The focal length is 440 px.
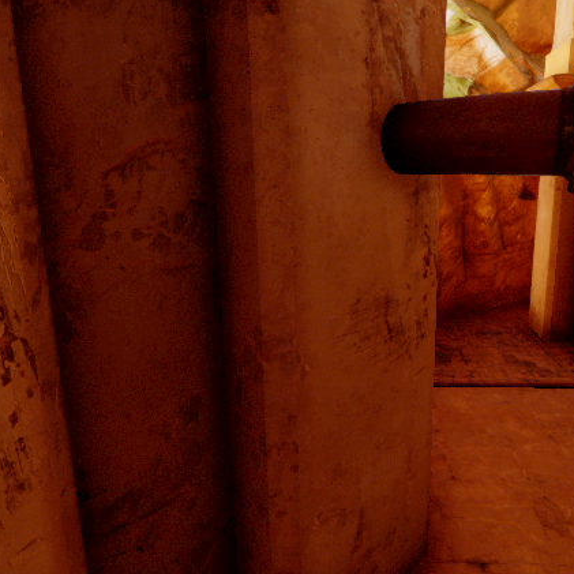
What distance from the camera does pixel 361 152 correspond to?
2.87 metres

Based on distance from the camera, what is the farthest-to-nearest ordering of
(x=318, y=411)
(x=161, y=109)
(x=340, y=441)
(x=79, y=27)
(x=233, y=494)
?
(x=233, y=494) > (x=340, y=441) > (x=318, y=411) > (x=161, y=109) > (x=79, y=27)

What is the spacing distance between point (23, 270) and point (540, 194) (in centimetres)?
1000

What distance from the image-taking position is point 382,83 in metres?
2.86

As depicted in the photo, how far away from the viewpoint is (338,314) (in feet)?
9.99

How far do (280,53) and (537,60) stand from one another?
15.8 m

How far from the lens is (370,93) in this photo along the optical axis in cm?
281

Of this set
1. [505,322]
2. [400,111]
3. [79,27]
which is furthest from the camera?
[505,322]

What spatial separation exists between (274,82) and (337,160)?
623 mm

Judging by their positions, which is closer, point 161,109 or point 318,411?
point 161,109

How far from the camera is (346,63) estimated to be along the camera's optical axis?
8.67 feet

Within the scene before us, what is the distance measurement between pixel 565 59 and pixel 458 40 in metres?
4.60

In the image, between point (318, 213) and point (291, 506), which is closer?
point (318, 213)

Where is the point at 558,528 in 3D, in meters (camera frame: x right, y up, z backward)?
(2.93, -2.57, -4.59)

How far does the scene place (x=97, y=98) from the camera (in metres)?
2.47

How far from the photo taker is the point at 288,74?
2407mm

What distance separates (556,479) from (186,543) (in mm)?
4464

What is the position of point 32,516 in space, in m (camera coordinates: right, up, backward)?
(-1.20, -1.08, -2.39)

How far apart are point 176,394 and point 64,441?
2.56 ft

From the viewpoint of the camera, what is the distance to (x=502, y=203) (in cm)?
1083

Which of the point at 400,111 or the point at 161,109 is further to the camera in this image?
the point at 400,111

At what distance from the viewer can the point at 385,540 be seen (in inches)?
156

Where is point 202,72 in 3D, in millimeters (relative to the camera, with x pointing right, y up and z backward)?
(-526, 1373, -2758)
